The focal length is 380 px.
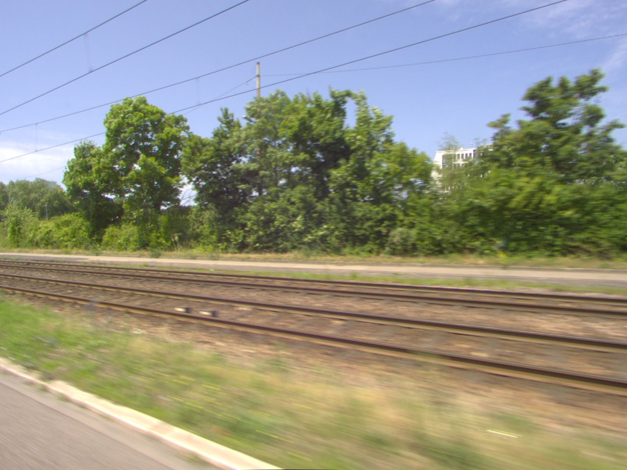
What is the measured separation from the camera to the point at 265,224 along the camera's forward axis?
2189cm

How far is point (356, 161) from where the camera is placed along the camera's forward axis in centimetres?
1860

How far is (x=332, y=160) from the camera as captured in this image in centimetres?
2018

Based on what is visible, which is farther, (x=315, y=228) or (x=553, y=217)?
(x=315, y=228)

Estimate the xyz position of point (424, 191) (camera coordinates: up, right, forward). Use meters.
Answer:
(1.77, 4.72, 16.82)

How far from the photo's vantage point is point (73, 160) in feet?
106

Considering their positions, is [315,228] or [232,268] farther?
[315,228]

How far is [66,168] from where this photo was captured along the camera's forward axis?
31519 mm

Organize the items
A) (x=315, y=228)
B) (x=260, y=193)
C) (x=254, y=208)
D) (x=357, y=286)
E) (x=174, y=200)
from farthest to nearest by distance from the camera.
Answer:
(x=174, y=200) > (x=260, y=193) > (x=254, y=208) > (x=315, y=228) > (x=357, y=286)

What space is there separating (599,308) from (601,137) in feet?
32.1

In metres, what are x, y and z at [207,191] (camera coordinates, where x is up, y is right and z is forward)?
(2.54, -6.42, 22.92)

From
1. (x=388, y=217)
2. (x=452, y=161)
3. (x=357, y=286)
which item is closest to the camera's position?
(x=357, y=286)

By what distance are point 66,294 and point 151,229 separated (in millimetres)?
18422

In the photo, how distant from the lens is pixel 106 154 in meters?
26.6

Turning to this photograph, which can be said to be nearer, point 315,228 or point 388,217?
point 388,217

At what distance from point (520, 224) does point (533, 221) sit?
1.43 feet

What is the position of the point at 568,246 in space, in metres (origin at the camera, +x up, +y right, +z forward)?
(-0.43, 9.70, 15.38)

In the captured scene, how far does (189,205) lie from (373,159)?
18.0 meters

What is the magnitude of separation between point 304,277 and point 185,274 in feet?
16.2

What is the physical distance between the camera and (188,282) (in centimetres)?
1182

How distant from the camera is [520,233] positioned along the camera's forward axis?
15713mm

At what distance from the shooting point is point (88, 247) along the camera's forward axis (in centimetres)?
3311

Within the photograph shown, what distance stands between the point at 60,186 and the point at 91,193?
9.86 feet
